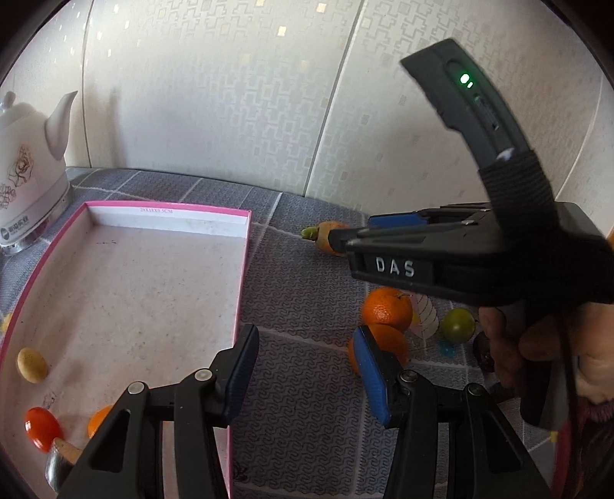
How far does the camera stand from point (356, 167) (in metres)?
0.250

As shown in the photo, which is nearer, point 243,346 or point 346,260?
point 243,346

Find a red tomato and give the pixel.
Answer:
[41,428]

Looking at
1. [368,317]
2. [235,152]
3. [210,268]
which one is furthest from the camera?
[235,152]

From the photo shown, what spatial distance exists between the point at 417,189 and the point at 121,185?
0.381 m

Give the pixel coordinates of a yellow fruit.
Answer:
(32, 365)

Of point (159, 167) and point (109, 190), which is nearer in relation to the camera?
point (109, 190)

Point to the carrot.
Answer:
[326, 230]

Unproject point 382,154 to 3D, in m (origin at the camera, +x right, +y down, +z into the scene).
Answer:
(0.086, -0.126, 0.233)

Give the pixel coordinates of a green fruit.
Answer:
(458, 325)

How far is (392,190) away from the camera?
0.858 ft

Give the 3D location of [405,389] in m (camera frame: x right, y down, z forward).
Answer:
(0.035, 0.043, 0.070)

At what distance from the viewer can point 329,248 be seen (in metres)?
0.197

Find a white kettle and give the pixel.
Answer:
(27, 169)

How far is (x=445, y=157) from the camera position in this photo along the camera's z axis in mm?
217

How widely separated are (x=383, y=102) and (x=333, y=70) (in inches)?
2.41

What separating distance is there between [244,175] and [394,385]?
10.93 inches

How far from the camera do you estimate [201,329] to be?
0.458ft

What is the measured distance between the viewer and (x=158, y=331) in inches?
5.10

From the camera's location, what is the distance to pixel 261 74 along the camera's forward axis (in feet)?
0.599

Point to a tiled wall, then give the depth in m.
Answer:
(230, 96), 0.201 m

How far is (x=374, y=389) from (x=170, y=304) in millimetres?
139

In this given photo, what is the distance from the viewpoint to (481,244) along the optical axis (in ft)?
0.178
